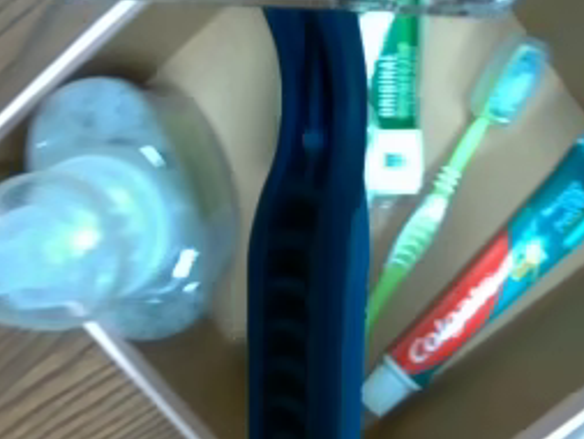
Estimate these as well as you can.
From the viewpoint of this photo, the surface at [220, 356] is 12.3 in away.
The picture puts the surface at [488, 95] at a depth of 12.4 in.
From the viewpoint of this photo, the surface at [135, 350] is 9.4 in away.
The direct distance between the surface at [51, 285] and the surface at [488, 95] works out to 8.4 in.
By my estimate, the surface at [81, 352] is 13.4 in from the camera.
The direct distance between the surface at [81, 352] and the surface at [139, 206] works out to 6.4 in.
